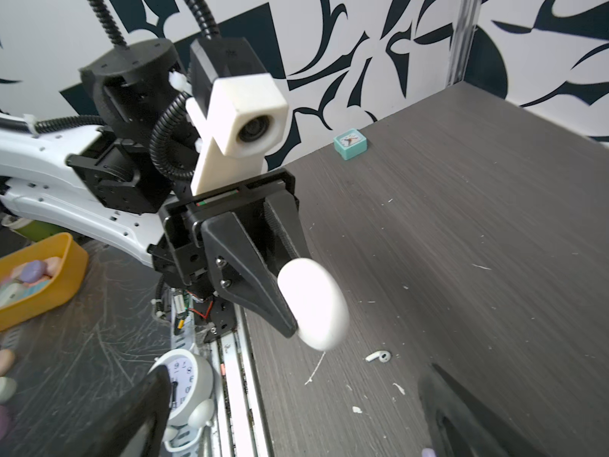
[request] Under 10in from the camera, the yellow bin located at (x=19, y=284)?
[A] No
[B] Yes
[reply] A
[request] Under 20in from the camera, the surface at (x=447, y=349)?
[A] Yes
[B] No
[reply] A
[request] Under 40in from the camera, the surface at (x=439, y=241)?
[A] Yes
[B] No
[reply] A
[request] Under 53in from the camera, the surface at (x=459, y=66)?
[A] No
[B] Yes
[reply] B
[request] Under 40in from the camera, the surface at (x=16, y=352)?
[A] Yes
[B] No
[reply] A
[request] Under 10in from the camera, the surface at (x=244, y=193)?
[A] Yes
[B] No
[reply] A
